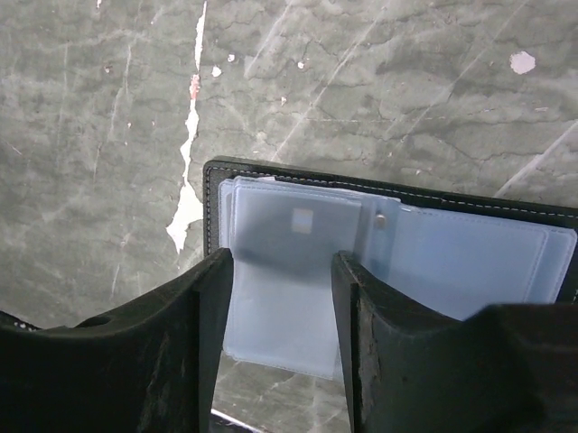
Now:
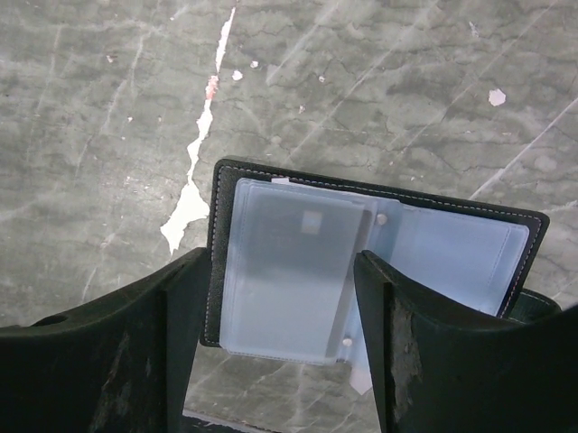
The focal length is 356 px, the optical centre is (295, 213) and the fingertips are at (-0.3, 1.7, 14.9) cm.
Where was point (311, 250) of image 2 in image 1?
[303, 254]
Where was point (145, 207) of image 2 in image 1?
[152, 209]
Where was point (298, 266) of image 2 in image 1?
[292, 271]
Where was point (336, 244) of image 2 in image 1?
[332, 244]
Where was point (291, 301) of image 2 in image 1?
[289, 308]
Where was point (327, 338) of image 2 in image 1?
[331, 349]
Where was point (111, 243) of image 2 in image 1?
[128, 242]
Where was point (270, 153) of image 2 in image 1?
[257, 151]
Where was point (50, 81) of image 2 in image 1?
[65, 96]
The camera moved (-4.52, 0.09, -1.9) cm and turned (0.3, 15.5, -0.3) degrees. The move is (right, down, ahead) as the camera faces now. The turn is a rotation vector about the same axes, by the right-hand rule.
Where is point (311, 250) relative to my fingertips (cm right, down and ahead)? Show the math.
Same point in image 1: (303, 254)
Lens distortion: small
Without the rotation = (303, 254) rotated by (-0.3, -15.5, 0.3) degrees = (205, 257)
Disparity in x = 205 - 311 = -106 px
Pixels from centre = 205 - 295 = -90 px
Depth = (focal length · move right - pixels from centre · move ahead) / disparity = (356 · (-4.52) - (-90) · (-1.9)) / (-106) = (-1609.12 - 171) / (-106) = -1780.12 / (-106) = 16.8 cm
Right of the camera = (x - centre x) · depth / focal length = (311 - 295) · 16.8 / 356 = 0.8 cm
Down from the camera = (y - centre y) · depth / focal length = (250 - 213) · 16.8 / 356 = 1.7 cm
From the fingertips = (right, down, depth) - fingertips = (0.8, 1.7, 16.8) - (-0.3, 1.7, 14.9) = (1.1, 0.0, 1.9) cm
Between the fingers? maybe
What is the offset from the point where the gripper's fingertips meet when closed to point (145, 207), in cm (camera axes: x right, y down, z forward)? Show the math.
Same point in image 1: (152, 209)
Lens distortion: small
Without the rotation = (152, 209) rotated by (-0.3, -15.5, 0.3) degrees = (23, 209)
Disparity in x = 23 - 145 = -122 px
Pixels from centre = 23 - 295 = -272 px
Depth = (focal length · move right - pixels from centre · move ahead) / disparity = (356 · (-4.52) - (-272) · (-1.9)) / (-122) = (-1609.12 - 516.8) / (-122) = -2125.92 / (-122) = 17.4 cm
Right of the camera = (x - centre x) · depth / focal length = (145 - 295) · 17.4 / 356 = -7.3 cm
Down from the camera = (y - centre y) · depth / focal length = (207 - 213) · 17.4 / 356 = -0.3 cm
From the fingertips = (right, down, depth) - fingertips = (-7.3, -0.3, 17.4) - (-0.3, 1.7, 14.9) = (-7.0, -2.0, 2.5) cm
Between the fingers? no
